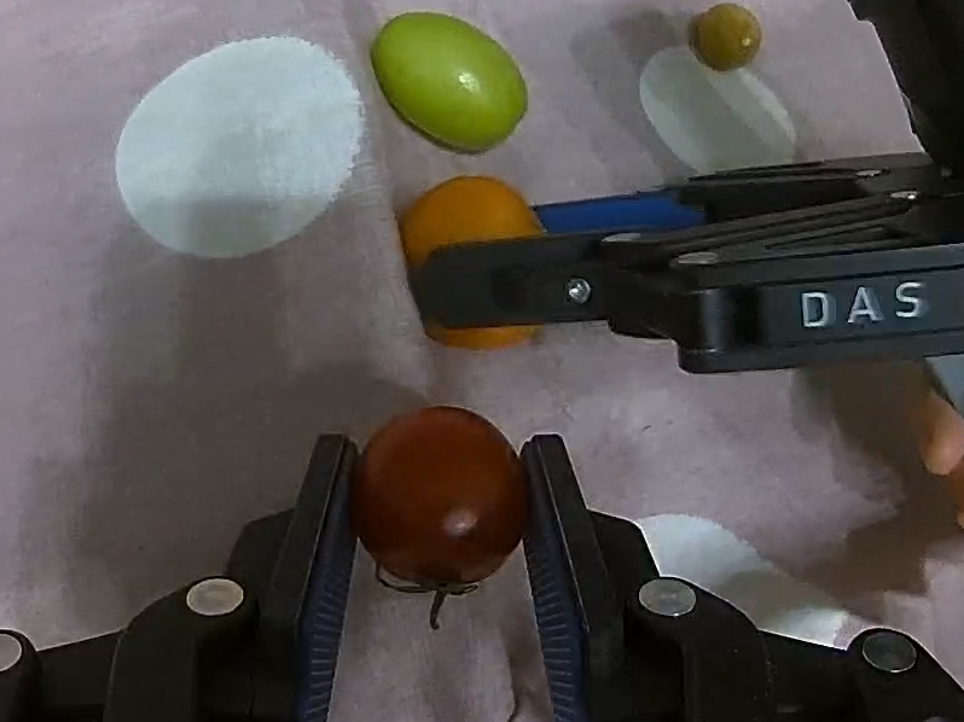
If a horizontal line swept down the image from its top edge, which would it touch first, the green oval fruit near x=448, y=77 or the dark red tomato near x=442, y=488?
The green oval fruit.
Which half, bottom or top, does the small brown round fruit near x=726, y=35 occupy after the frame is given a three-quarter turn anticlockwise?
Bottom.
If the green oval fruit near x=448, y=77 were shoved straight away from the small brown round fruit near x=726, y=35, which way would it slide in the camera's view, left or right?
Left.
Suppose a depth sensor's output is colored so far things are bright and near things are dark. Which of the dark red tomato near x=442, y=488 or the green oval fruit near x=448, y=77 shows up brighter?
The green oval fruit.
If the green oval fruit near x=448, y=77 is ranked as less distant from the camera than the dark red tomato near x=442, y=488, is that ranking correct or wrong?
Wrong.
